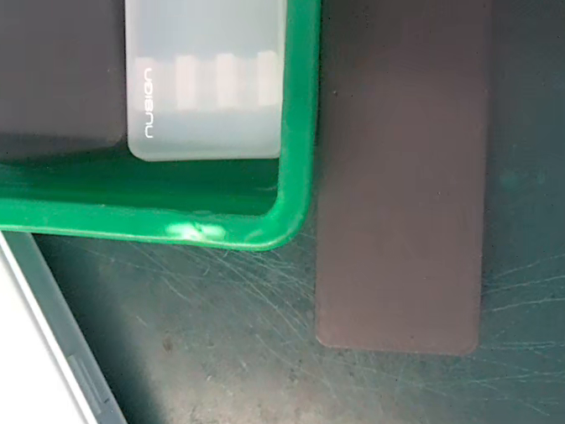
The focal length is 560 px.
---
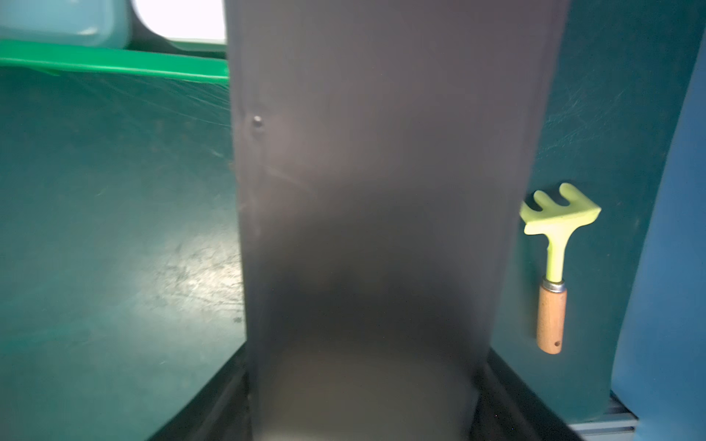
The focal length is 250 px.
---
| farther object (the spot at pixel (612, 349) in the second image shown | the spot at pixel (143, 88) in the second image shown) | The spot at pixel (612, 349) in the second image shown |
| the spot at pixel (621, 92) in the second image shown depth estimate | 260 mm |
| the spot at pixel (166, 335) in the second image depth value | 243 mm |
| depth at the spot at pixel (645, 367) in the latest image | 330 mm |
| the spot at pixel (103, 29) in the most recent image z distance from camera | 155 mm |
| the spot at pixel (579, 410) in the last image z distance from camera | 338 mm |
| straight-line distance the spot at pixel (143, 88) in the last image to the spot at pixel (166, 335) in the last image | 213 mm |
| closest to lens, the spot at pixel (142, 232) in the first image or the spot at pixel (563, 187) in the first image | The spot at pixel (142, 232) in the first image |
